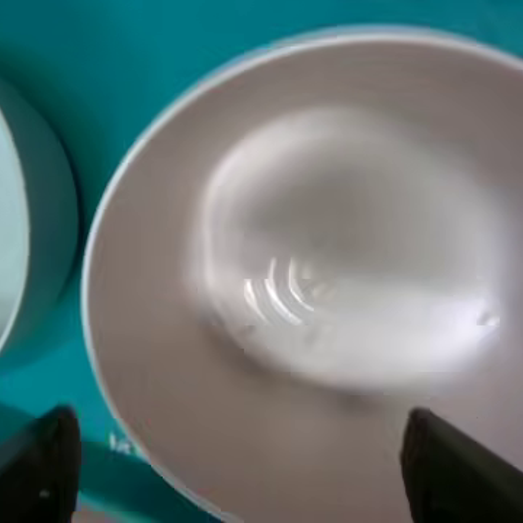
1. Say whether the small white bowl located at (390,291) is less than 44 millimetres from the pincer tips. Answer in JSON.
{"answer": false}
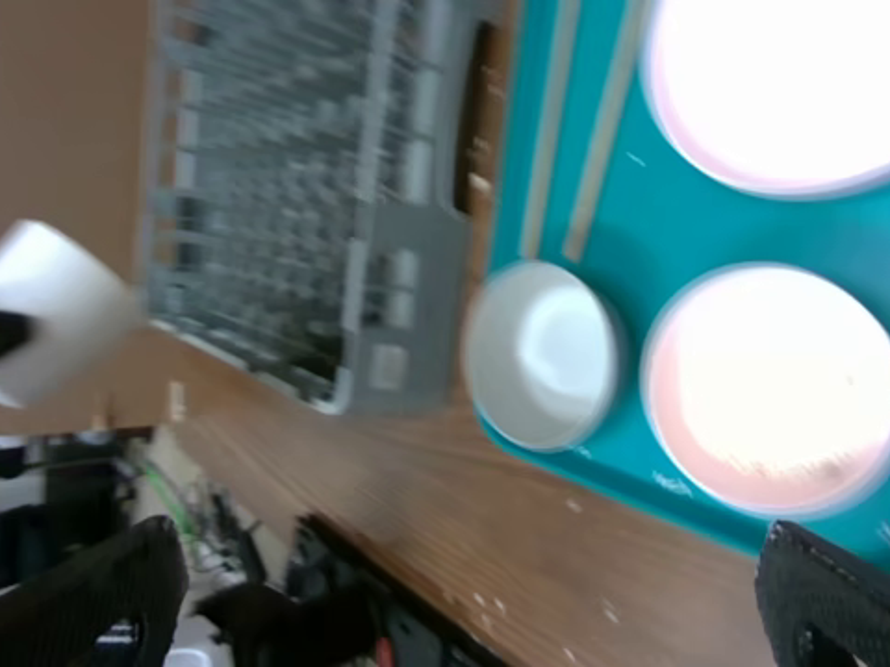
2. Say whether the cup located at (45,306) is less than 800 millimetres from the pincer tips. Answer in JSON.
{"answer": true}
